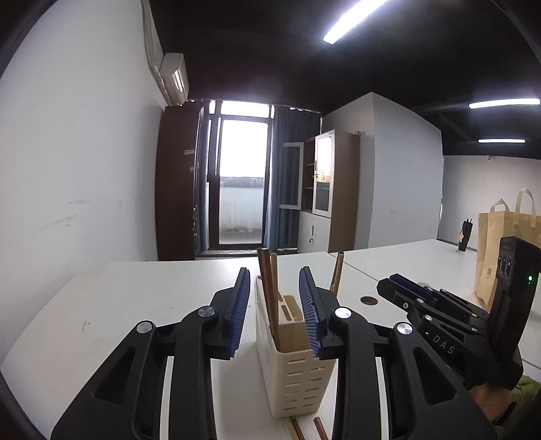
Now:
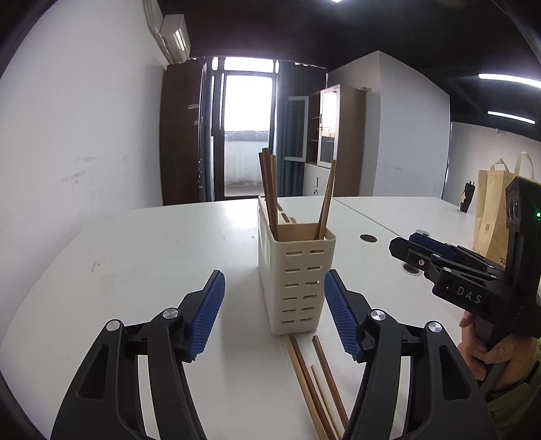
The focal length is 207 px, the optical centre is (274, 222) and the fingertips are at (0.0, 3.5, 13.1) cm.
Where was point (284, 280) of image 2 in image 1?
[286, 380]
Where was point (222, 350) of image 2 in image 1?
[223, 431]
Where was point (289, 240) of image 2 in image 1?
[291, 350]
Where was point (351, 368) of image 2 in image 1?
out of view
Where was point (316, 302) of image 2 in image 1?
[318, 392]
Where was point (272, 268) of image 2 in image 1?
[273, 370]
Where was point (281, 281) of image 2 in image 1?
[283, 381]
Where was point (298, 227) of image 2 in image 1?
[298, 326]
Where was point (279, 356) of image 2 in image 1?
[280, 437]
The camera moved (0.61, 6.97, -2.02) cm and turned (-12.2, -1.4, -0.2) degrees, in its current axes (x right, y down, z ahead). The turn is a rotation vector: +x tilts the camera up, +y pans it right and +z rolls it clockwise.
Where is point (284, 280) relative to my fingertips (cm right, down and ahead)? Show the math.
Same point in image 1: (286, 380)
Lens distortion: too large to triangulate
Depth ≈ 23.9 cm
Right of the camera = (x - centre x) × depth / focal length = (284 - 274) × 23.9 / 207 = 1.2 cm
Down from the camera = (y - centre y) × depth / focal length = (280 - 222) × 23.9 / 207 = 6.7 cm
From the fingertips = (right, down, depth) - fingertips = (1.2, 6.7, 23.9) - (0.0, 3.5, 13.1) = (1.2, 3.2, 10.8) cm
Between the fingers? no
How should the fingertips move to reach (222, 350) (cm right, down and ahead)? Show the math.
Same point in image 1: (223, 431)
Lens distortion: too large to triangulate
Depth ≈ 25.3 cm
Right of the camera ≈ -7.5 cm
Down from the camera ≈ 18.5 cm
From the fingertips = (right, down, depth) - fingertips = (-7.5, 18.5, 25.3) - (0.0, 3.5, 13.1) = (-7.5, 15.0, 12.2) cm
Between the fingers? no
